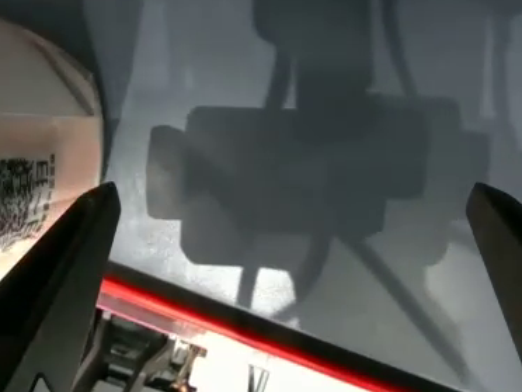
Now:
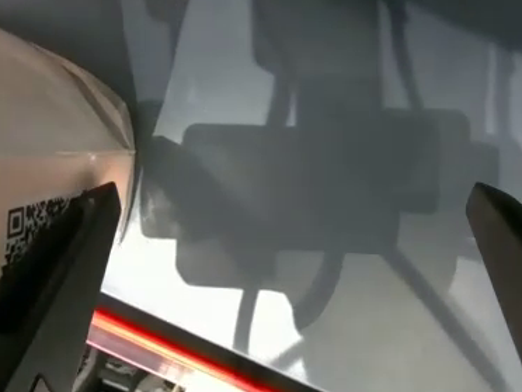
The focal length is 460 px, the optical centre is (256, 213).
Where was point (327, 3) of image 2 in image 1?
out of view
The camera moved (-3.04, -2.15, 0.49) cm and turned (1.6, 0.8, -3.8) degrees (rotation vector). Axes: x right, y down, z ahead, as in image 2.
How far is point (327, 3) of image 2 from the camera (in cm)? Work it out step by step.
Same point in image 1: out of view, so can't triangulate
Depth ~ 14.5 cm
